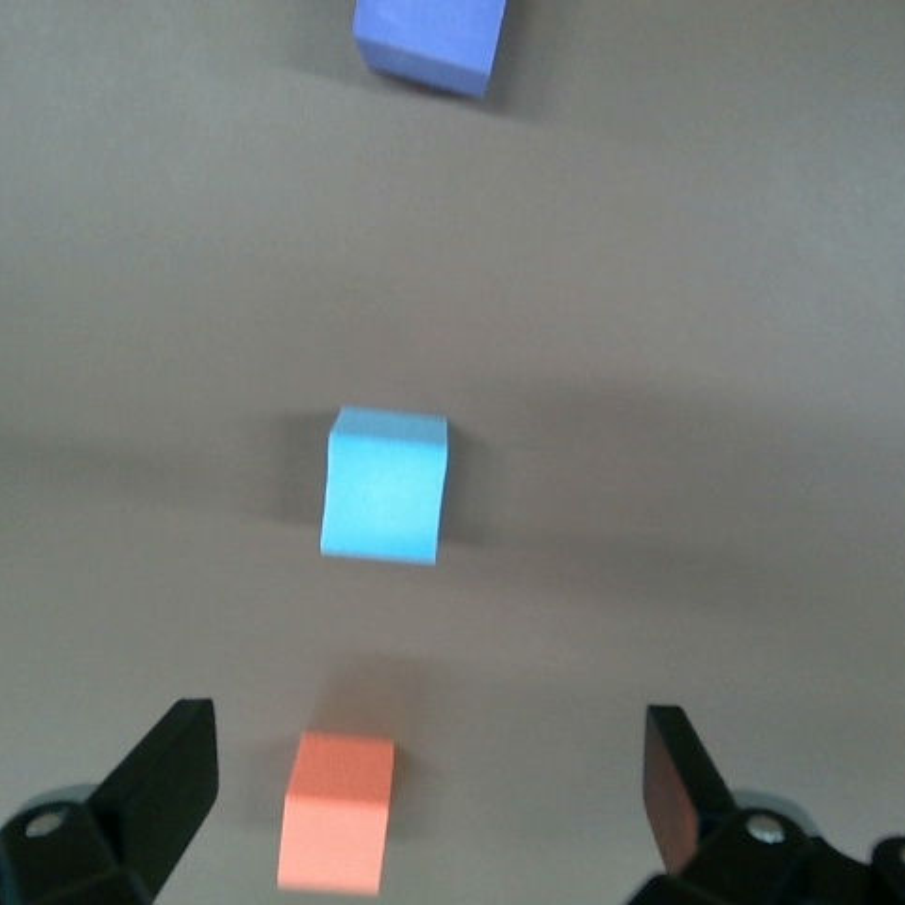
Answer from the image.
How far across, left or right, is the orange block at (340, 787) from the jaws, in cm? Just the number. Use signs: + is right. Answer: -7.4
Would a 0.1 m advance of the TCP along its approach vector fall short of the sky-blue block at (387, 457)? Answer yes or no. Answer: yes
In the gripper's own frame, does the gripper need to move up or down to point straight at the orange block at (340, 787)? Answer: down
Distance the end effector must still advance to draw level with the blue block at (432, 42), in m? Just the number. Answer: 0.168
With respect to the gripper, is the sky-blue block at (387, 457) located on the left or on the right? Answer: left
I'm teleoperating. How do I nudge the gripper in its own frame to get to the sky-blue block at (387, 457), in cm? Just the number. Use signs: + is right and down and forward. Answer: [-3.6, -3.6, 20.3]
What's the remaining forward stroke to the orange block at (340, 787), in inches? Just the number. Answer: 10.0
